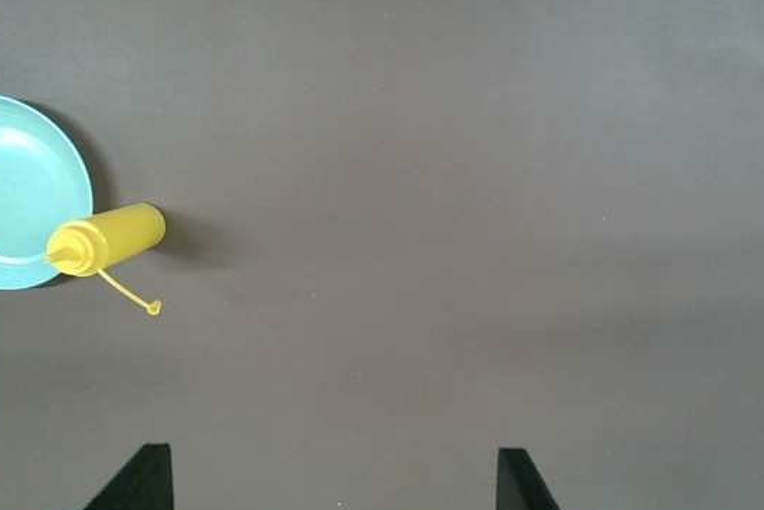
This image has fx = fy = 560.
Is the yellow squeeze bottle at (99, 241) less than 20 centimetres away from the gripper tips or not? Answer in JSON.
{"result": false}
